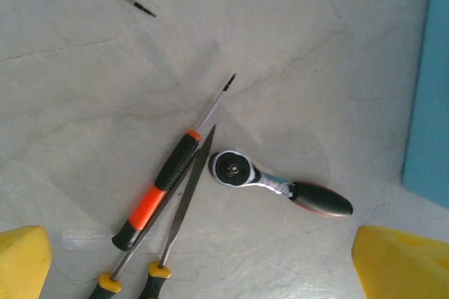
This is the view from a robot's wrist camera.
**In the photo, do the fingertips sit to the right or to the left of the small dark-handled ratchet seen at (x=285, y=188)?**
Left

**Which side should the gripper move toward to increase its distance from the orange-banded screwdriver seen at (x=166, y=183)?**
Right

